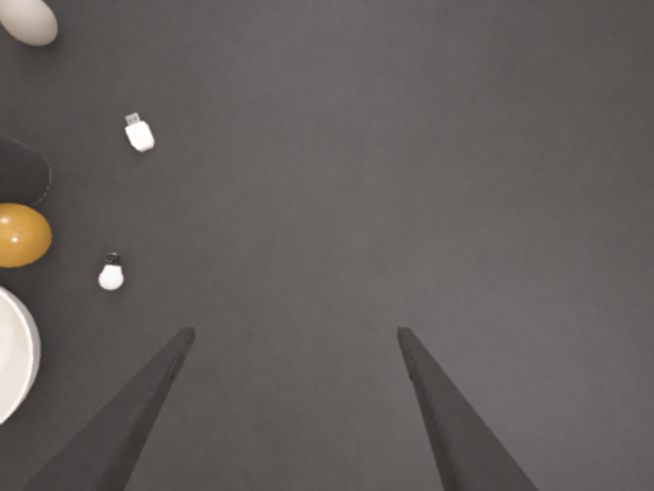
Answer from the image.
Operator: The bulb at pixel x=111, y=272 is less than 0.2m from camera, true? Return a boolean.
Robot: false
Operator: Estimate how far from the lens the ball at pixel x=22, y=235 is. I need it in m.
Robot: about 0.292m
Operator: what is distance between the plug at pixel x=138, y=132 and the ball at pixel x=22, y=235
I need it in m.
Robot: about 0.134m
